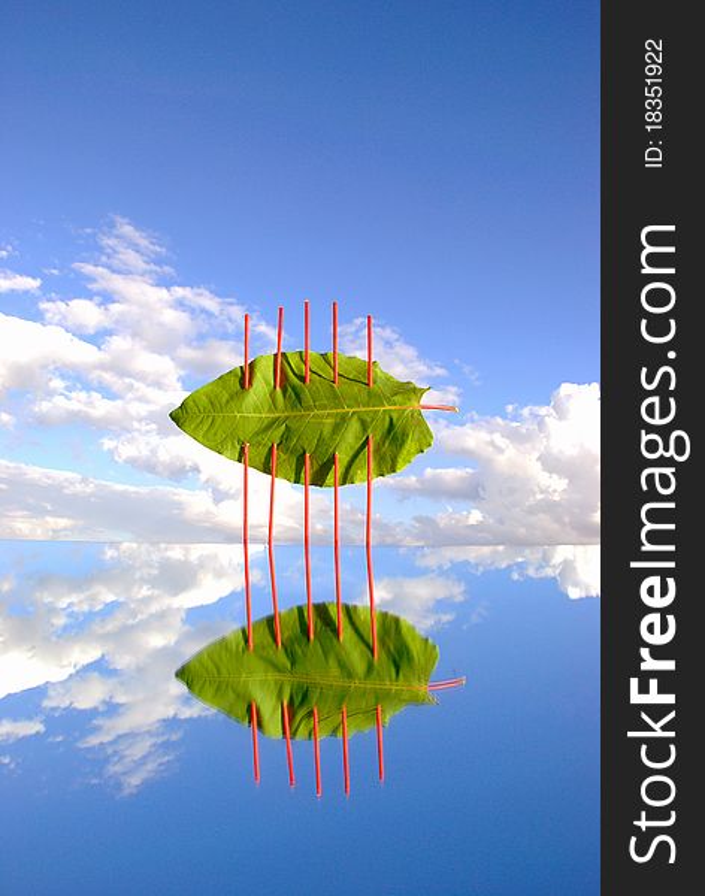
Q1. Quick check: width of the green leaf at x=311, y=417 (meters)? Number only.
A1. 0.096

